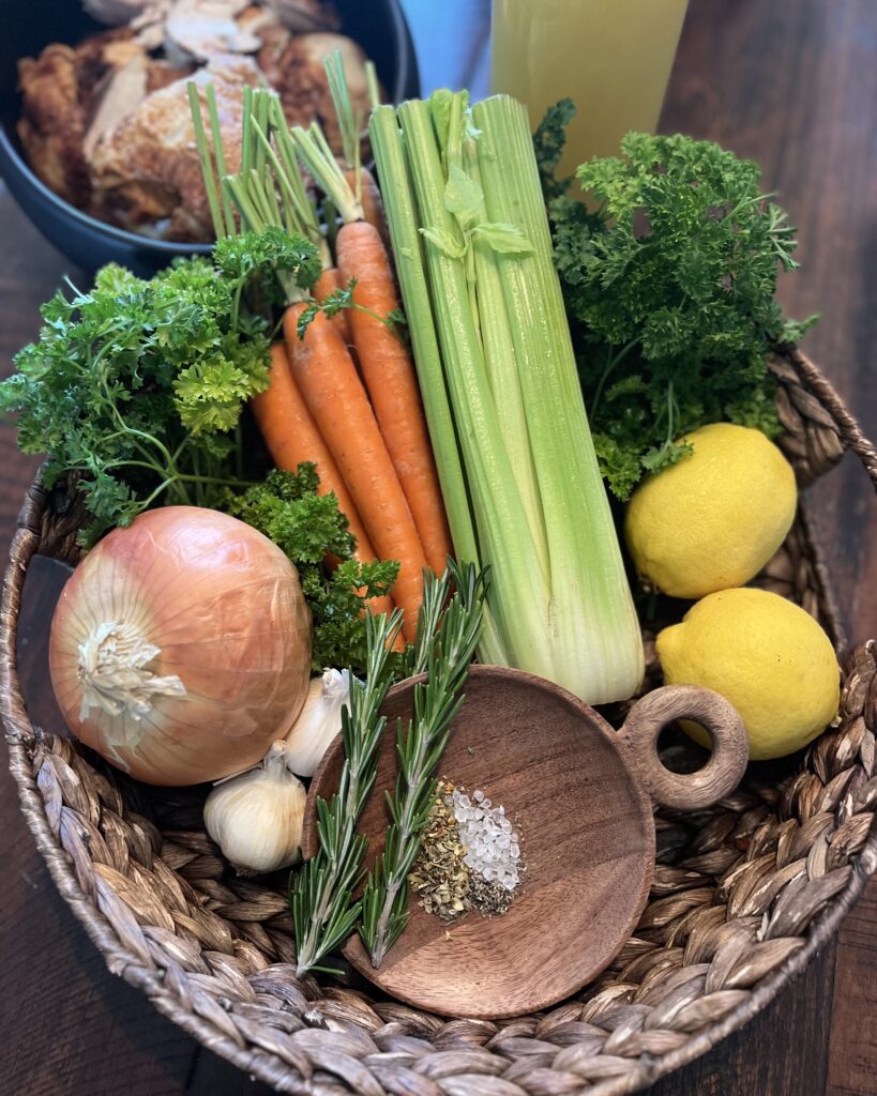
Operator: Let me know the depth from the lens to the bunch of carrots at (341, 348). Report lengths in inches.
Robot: Roughly 19.9 inches.
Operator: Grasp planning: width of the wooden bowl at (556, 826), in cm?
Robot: Roughly 12.1 centimetres.
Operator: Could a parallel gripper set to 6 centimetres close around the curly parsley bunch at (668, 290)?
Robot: No.
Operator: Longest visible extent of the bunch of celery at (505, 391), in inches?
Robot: Roughly 9.7 inches.
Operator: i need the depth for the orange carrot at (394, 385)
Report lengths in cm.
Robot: Roughly 50.5 centimetres.
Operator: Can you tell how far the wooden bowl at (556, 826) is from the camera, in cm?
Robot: Roughly 46.0 centimetres.
